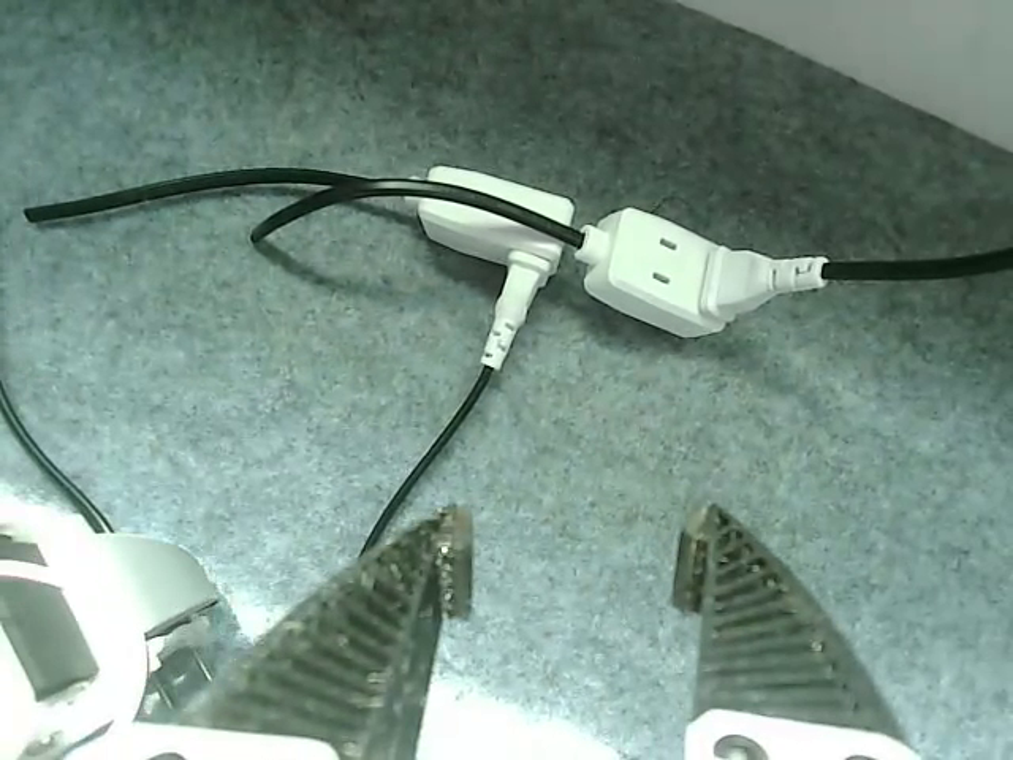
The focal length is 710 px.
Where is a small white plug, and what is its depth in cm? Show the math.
Position in the image: (659, 273)
Opposite edges: (682, 336), (707, 241)
Size in pixels = √((707 - 682)² + (336 - 241)²) = 98 px
True size ≈ 3.3 cm
Distance from the camera = focal length × true size / size in pixels = 710 × 3.3 / 98 = 23.9 cm
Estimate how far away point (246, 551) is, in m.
0.227
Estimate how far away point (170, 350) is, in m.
0.238
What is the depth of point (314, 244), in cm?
25.0
